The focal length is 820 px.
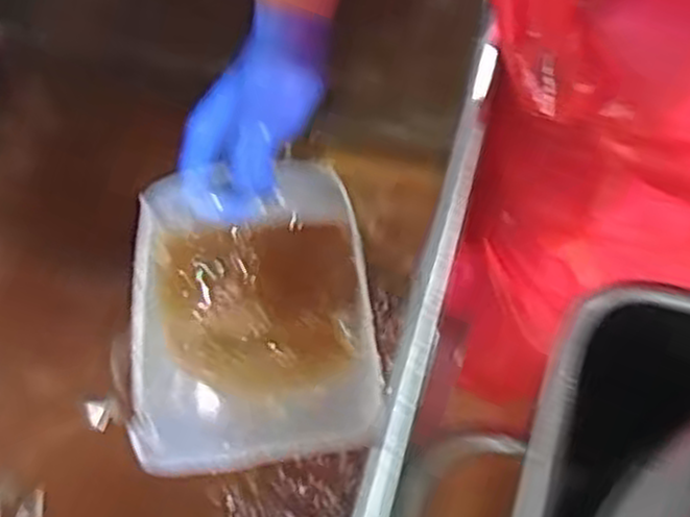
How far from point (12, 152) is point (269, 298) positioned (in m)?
0.677

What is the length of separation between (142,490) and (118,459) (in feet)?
0.163

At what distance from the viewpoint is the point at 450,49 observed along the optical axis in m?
1.065

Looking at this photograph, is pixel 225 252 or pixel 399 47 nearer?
pixel 225 252

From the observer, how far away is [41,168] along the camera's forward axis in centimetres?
115.3

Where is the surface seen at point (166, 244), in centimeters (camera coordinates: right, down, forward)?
(-12.1, -1.0, 56.4)

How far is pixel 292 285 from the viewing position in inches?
23.50

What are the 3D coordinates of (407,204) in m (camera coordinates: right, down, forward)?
(0.080, -0.068, 1.046)

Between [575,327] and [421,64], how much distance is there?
597mm

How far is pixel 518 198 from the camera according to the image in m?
0.713

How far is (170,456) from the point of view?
1.561 ft

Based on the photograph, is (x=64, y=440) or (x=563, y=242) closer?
(x=563, y=242)

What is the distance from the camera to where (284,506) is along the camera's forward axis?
913 mm

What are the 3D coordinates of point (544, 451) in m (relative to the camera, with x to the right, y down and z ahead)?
(0.125, 0.122, 0.514)

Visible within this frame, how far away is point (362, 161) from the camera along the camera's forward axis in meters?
1.032

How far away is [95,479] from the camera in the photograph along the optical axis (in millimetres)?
1015

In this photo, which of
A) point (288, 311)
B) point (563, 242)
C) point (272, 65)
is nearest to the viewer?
point (272, 65)

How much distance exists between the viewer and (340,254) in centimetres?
61.7

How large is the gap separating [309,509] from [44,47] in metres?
0.709

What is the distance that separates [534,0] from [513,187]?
0.202 m

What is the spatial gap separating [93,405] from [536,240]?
57.8 cm

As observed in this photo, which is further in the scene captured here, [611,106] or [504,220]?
[504,220]

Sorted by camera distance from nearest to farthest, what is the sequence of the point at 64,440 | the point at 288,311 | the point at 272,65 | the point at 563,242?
1. the point at 272,65
2. the point at 288,311
3. the point at 563,242
4. the point at 64,440
